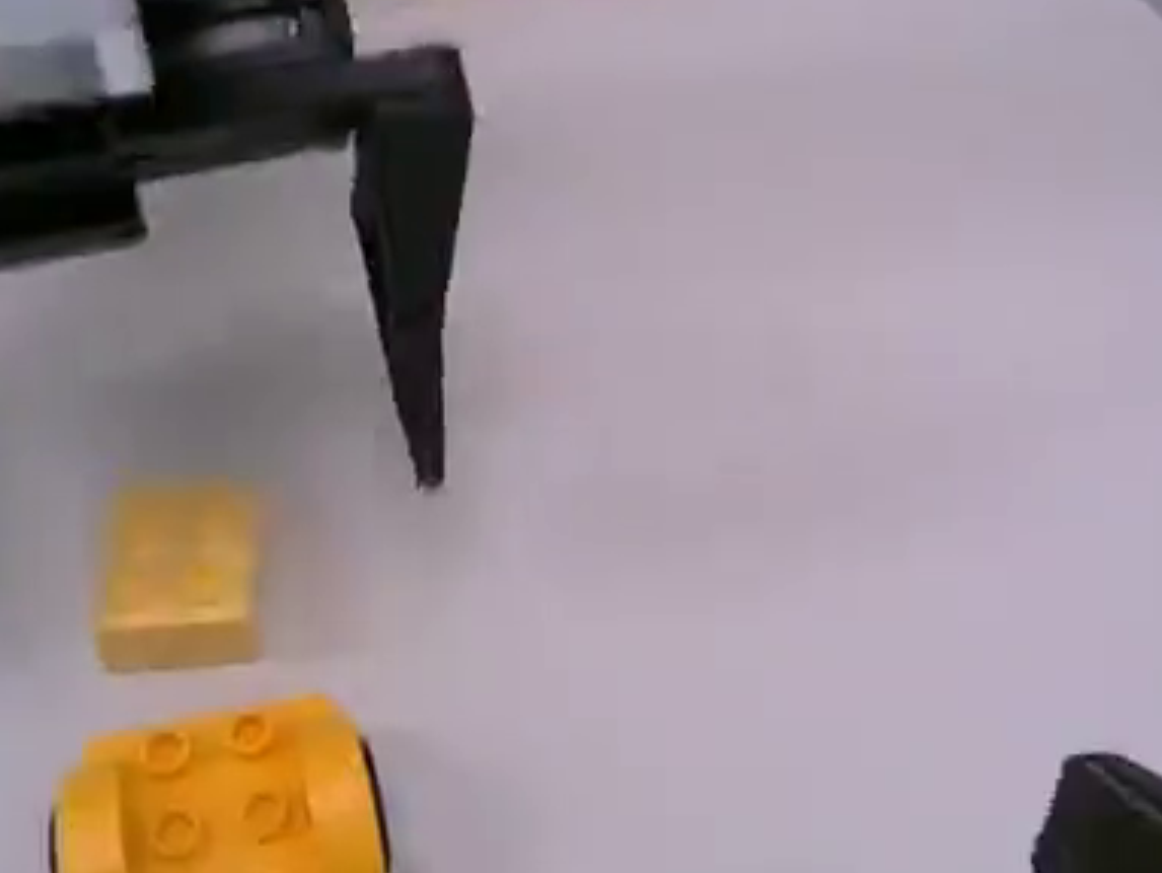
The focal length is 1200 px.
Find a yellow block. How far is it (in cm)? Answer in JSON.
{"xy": [177, 606], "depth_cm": 25.5}
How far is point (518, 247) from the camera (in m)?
0.361
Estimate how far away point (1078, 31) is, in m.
0.465
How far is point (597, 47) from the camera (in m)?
0.437
